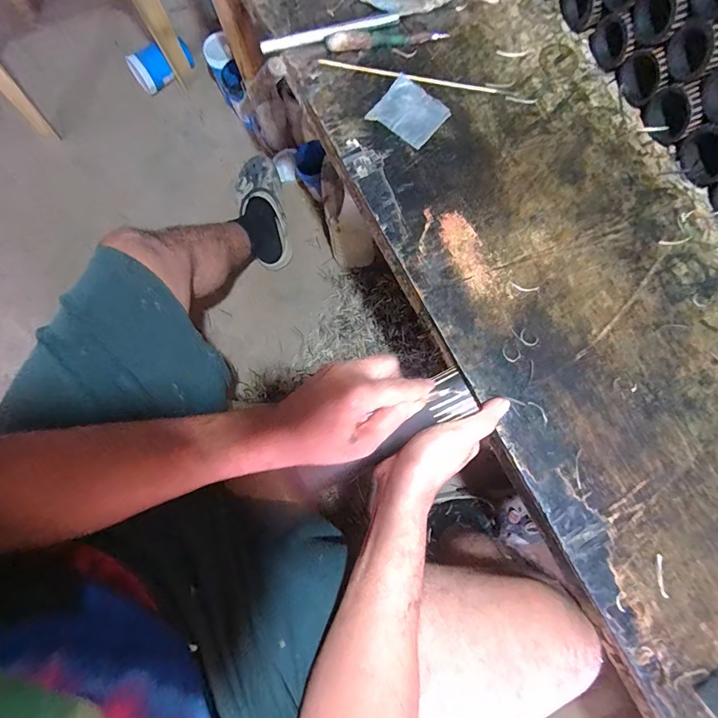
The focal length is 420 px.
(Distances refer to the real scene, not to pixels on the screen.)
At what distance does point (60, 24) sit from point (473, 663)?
1.63 metres

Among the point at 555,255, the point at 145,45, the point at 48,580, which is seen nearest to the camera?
the point at 48,580

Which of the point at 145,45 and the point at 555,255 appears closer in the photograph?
the point at 555,255

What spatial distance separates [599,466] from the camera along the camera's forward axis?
380 millimetres

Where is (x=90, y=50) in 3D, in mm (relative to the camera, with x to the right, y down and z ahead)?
(-729, -839, 1133)

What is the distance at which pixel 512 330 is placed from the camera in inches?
16.16

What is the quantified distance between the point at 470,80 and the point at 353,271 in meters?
0.54

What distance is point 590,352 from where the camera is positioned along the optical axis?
40.5 centimetres

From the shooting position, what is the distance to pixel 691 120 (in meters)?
0.42

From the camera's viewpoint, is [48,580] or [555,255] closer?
[48,580]

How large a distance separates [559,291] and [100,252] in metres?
0.55

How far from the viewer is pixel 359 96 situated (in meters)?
0.47

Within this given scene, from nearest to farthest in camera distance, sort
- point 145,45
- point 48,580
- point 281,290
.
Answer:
1. point 48,580
2. point 281,290
3. point 145,45

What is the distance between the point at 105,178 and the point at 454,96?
40.78 inches

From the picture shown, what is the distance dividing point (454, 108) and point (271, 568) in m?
0.53

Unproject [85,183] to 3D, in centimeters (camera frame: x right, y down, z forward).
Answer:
(-72.7, -46.7, 110.7)

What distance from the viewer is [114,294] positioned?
0.51 metres

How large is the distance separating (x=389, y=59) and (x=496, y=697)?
64.0 cm

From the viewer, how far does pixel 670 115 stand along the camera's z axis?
435 mm

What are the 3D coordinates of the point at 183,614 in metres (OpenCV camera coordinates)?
(-0.152, 0.221, 0.361)

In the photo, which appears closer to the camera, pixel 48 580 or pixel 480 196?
pixel 48 580

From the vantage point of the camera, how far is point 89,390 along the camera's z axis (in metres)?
0.46

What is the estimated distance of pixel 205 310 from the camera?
0.98 m
